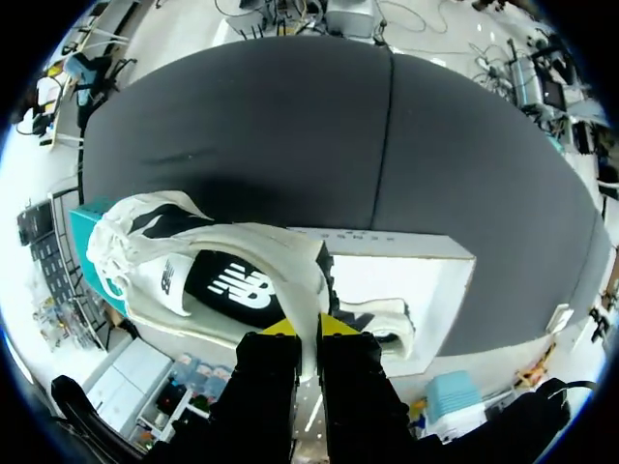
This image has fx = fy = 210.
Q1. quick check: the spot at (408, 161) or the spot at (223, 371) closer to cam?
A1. The spot at (408, 161)

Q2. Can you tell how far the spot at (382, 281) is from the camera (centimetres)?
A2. 36.7cm

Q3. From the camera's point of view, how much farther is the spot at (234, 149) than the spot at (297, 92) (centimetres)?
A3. 4.8cm

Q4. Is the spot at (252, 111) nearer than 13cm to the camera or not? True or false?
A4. False

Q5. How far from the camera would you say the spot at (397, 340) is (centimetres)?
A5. 32.7cm

